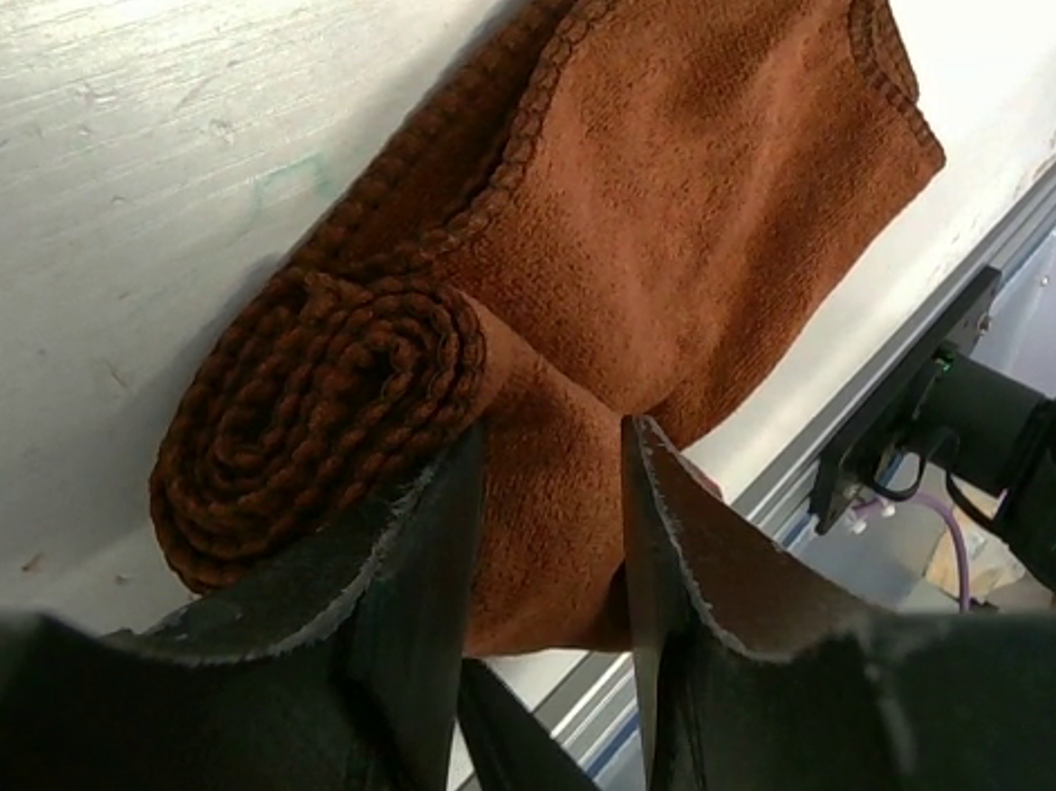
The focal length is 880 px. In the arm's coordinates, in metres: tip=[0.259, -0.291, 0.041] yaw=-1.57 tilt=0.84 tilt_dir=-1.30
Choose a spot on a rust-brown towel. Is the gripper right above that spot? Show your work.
Rust-brown towel: pixel (613, 218)
Where the gripper would land: (527, 407)
Error right in the image ~ 0.037 m
Error up in the image ~ 0.015 m
Image right, in the arm's axes = (cos(yaw), sin(yaw)) = (cos(-1.57), sin(-1.57)) = (0.001, -1.000)
Image up, in the arm's axes = (-sin(yaw), cos(yaw)) = (1.000, 0.001)
Move = error right * image right + error up * image up = 0.037 * (0.001, -1.000) + 0.015 * (1.000, 0.001) = (0.015, -0.037) m
New position = tip + move = (0.259, -0.291) + (0.015, -0.037) = (0.274, -0.328) m
Distance to move = sqrt(0.015**2 + (-0.037)**2) = 0.040 m
Lined up (within 0.02 m)? 0.040 >= 0.02, so no
